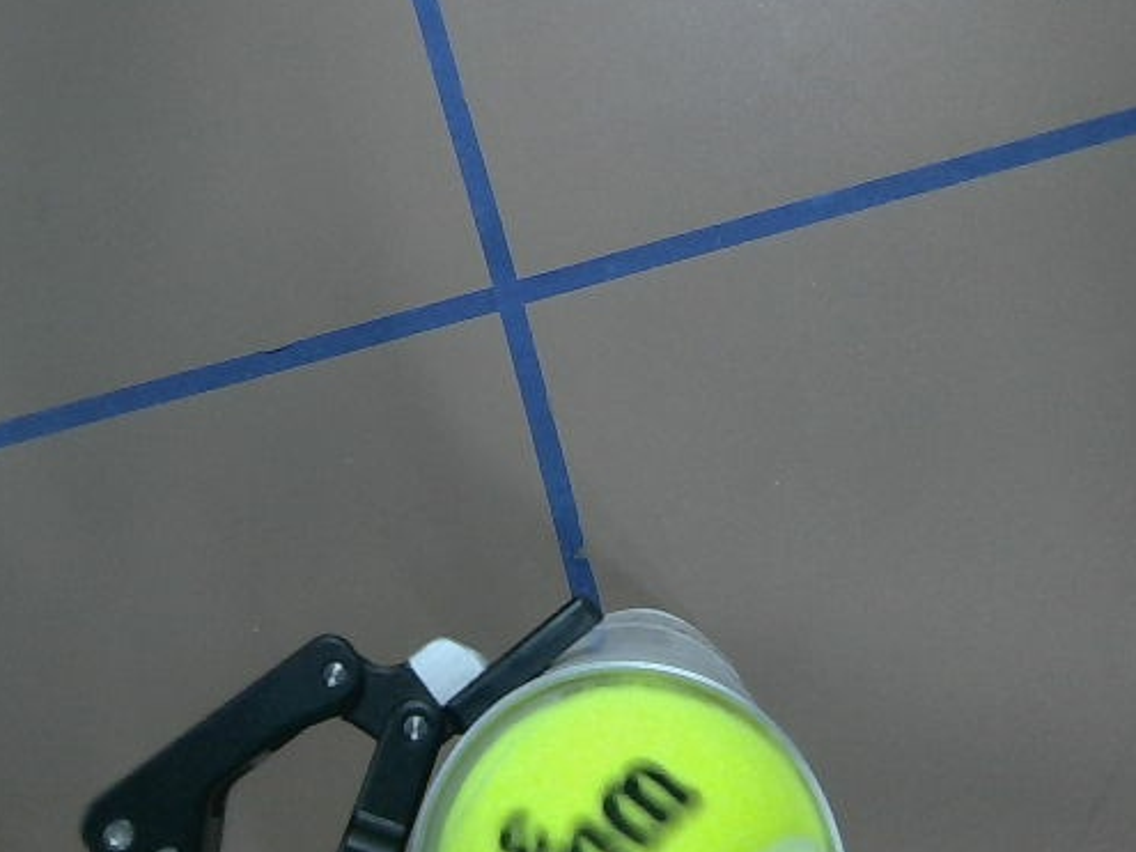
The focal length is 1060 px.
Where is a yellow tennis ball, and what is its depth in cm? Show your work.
Pixel: (620, 786)
Endpoints: (437, 787), (815, 787)
Size in pixels = 815 - 437 = 378 px
True size ≈ 6.0 cm
Distance from the camera = focal length * true size / size in pixels = 1060 * 6.0 / 378 = 16.8 cm
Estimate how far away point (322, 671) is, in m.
0.22
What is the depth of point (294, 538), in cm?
41.2
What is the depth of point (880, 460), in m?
0.40
